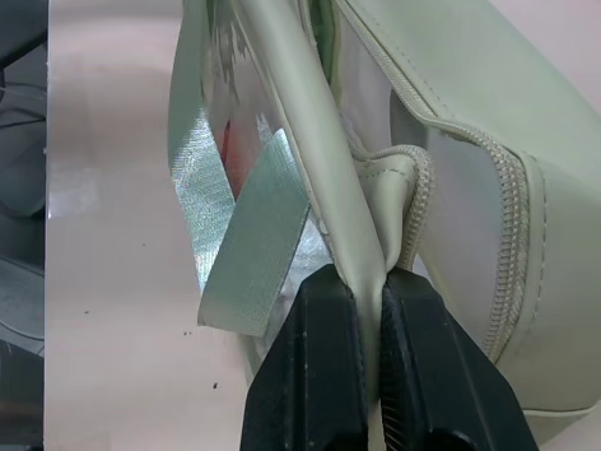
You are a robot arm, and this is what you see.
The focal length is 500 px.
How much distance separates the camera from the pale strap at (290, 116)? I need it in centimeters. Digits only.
9.5

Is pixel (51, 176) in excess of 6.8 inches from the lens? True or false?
True.

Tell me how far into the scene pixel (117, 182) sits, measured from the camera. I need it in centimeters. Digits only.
30.7

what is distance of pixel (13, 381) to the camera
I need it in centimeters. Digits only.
43.9

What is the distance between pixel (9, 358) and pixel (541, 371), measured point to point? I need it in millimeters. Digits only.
464

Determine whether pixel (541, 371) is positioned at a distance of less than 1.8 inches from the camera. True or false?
False.

